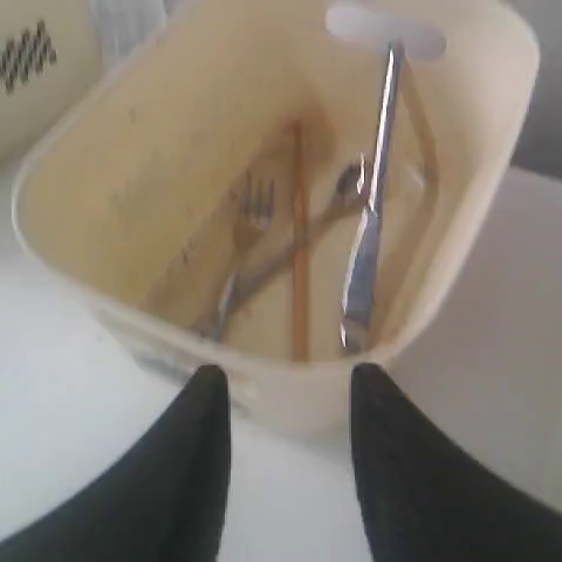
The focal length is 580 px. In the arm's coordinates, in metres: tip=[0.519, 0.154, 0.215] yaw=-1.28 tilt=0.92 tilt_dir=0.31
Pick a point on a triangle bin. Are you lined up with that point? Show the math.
Triangle bin: at (165, 141)
Spot straight below the gripper: (279, 539)
Gap right in the image ≈ -0.063 m
Gap up in the image ≈ 0.185 m
Image right, in the arm's axes = (cos(yaw), sin(yaw)) = (cos(-1.28), sin(-1.28)) = (0.287, -0.958)
Image up, in the arm's axes = (-sin(yaw), cos(yaw)) = (0.958, 0.287)
Move = gap right × image right + gap up × image up = -0.063 × (0.287, -0.958) + 0.185 × (0.958, 0.287) = (0.159, 0.113) m
New position = tip + move = (0.519, 0.154) + (0.159, 0.113) = (0.678, 0.267) m
Distance to move = √(0.159² + 0.113²) = 0.195 m
Lined up (within 0.02 m)? 0.195 ≥ 0.02, so no
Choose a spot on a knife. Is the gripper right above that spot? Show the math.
Knife: at (371, 223)
Spot straight below the gripper: (279, 539)
Gap right in the image ≈ 0.063 m
Gap up in the image ≈ 0.199 m
Image right, in the arm's axes = (cos(yaw), sin(yaw)) = (cos(-1.28), sin(-1.28)) = (0.287, -0.958)
Image up, in the arm's axes = (-sin(yaw), cos(yaw)) = (0.958, 0.287)
Move = gap right × image right + gap up × image up = 0.063 × (0.287, -0.958) + 0.199 × (0.958, 0.287) = (0.209, -0.003) m
New position = tip + move = (0.519, 0.154) + (0.209, -0.003) = (0.728, 0.151) m
Distance to move = √(0.209² + (-0.003)²) = 0.209 m
Lined up (within 0.02 m)? 0.209 ≥ 0.02, so no
